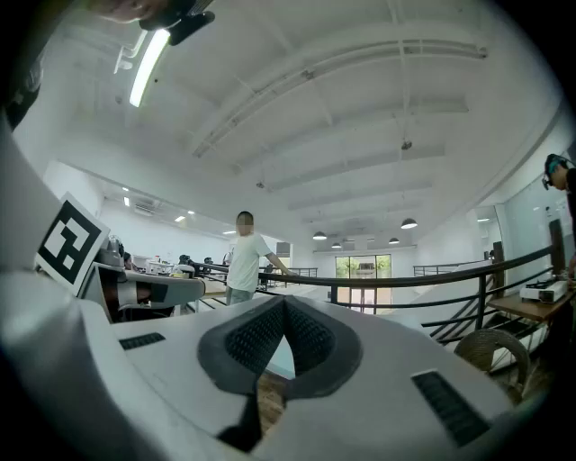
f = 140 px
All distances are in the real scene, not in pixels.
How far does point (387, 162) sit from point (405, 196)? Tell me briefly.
Point (405, 196) and point (387, 162) sit about 1.92m from each other.
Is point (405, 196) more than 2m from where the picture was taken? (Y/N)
Y
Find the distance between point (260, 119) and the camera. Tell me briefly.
Looking through the camera, point (260, 119) is about 2.21m away.
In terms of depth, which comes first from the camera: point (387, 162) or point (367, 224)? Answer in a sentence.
Comparing point (387, 162) with point (367, 224), the nearer to the camera is point (387, 162).
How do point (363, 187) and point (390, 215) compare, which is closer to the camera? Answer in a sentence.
Checking point (363, 187) against point (390, 215), the one with less depth is point (363, 187).
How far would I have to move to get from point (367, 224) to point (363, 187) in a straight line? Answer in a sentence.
The vector from point (367, 224) to point (363, 187) has a length of 2.14m.
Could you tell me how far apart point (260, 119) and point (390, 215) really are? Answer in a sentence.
In the real scene, point (260, 119) and point (390, 215) are separated by 5.79m, point to point.
